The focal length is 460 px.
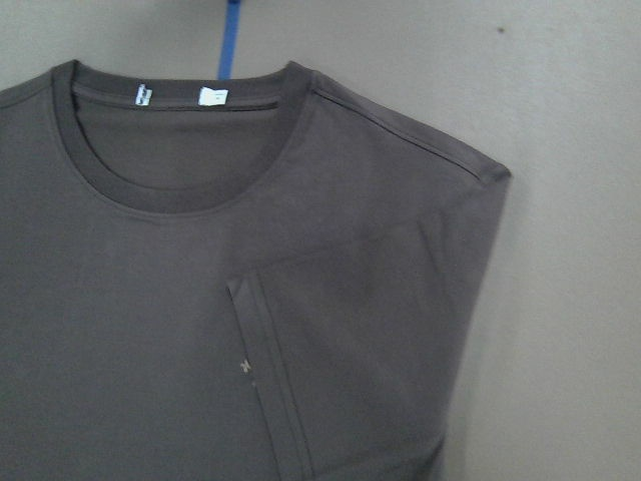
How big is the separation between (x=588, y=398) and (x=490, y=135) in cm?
17.1

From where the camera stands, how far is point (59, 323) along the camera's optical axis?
0.331 metres

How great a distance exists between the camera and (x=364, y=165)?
0.308m

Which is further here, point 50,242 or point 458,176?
point 50,242

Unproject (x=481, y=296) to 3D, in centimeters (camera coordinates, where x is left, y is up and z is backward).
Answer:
(-10.0, -3.6, -29.0)

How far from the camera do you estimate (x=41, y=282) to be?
337mm

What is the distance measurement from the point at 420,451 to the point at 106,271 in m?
0.243

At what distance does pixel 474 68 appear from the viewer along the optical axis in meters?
0.305

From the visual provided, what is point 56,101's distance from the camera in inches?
13.78

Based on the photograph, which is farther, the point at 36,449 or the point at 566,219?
the point at 36,449

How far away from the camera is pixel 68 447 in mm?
320

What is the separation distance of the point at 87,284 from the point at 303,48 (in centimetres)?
22.7

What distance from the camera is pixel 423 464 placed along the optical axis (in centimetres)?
28.1

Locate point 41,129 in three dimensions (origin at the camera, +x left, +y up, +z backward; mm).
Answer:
(212, 83, -350)

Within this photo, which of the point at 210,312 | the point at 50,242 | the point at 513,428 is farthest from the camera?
the point at 50,242

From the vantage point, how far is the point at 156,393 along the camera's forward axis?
1.033ft

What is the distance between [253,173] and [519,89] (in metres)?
0.183

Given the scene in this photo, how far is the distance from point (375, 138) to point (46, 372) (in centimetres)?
28.3

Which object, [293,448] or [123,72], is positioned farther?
[123,72]

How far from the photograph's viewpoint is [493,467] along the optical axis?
0.279 meters

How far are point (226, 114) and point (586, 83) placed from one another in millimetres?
238

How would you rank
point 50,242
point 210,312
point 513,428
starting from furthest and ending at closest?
point 50,242 → point 210,312 → point 513,428

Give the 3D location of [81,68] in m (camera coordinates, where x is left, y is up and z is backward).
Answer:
(0.182, 0.129, -0.350)
